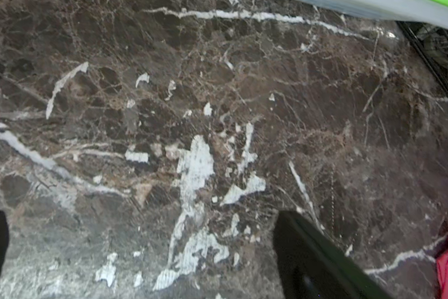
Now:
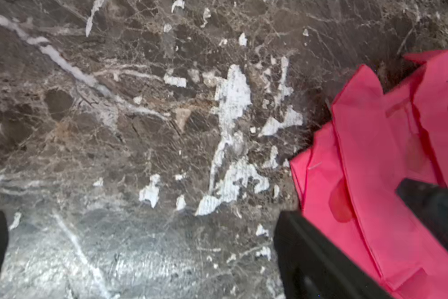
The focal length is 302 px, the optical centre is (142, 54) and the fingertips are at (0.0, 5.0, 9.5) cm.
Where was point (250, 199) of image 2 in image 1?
[209, 269]
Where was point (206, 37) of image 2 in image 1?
[170, 109]
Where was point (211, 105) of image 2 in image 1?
[172, 178]
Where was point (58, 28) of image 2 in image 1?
[17, 113]
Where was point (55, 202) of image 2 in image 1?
[8, 290]
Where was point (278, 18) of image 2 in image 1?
[244, 84]
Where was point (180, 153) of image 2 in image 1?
[139, 229]
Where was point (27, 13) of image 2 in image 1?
out of view
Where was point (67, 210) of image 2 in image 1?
[20, 297]
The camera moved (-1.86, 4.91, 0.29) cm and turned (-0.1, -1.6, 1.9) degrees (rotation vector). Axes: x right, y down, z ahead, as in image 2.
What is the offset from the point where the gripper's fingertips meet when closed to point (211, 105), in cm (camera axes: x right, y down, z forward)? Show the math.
Same point in image 1: (172, 178)
Lens distortion: small, but non-square pixels can throw off triangulation
Depth ≈ 21.9 cm
Right of the camera ≈ 5.0 cm
Down from the camera ≈ 3.5 cm
From the fingertips = (right, down, depth) − fingertips = (5.0, 3.5, 21.9) − (0.0, 5.0, 9.5) = (5.0, -1.5, 12.4) cm
Is that point where the fingertips would close? no
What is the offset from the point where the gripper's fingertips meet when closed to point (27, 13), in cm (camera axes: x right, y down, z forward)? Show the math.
Same point in image 1: out of view, so can't triangulate
Depth ≈ 17.3 cm
Right of the camera = (x − centre x) × depth ÷ focal length = (27 − 142) × 17.3 ÷ 302 = -6.6 cm
Down from the camera = (y − centre y) × depth ÷ focal length = (13 − 54) × 17.3 ÷ 302 = -2.3 cm
From the fingertips = (right, down, depth) − fingertips = (-6.6, -2.3, 17.3) − (0.0, 5.0, 9.5) = (-6.6, -7.3, 7.8) cm
Is that point where the fingertips would close? no
